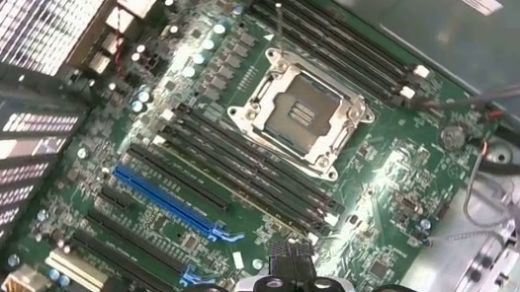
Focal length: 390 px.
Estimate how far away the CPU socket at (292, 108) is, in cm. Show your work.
Actual size ≈ 8.4 cm
Endpoints: (258, 86), (346, 142)
Size in pixels = √((346 − 258)² + (142 − 86)²) = 104 px
Depth = focal length × actual size ÷ size in pixels = 390 × 8.4 ÷ 104 = 31.5 cm
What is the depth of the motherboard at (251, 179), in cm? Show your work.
Actual size ≈ 29.4 cm
Endpoints: (91, 90), (408, 267)
Size in pixels = √((408 − 91)² + (267 − 90)²) = 363 px
Depth = focal length × actual size ÷ size in pixels = 390 × 29.4 ÷ 363 = 31.6 cm
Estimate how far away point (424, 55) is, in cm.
31.3
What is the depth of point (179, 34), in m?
0.31
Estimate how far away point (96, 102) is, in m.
0.31
